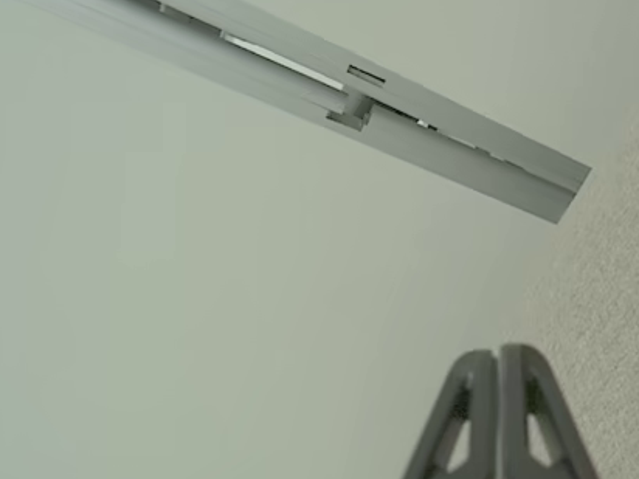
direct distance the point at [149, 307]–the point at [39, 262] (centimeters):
12.1
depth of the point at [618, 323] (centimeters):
30.9
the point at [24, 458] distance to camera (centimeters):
105.2
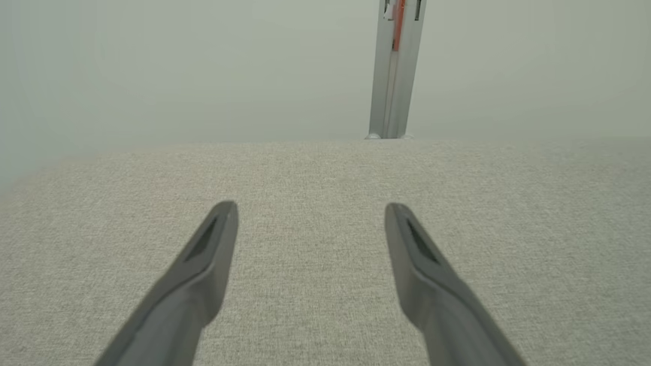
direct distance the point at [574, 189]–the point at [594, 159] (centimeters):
10.2
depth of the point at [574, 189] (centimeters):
36.1
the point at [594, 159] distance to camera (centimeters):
43.0
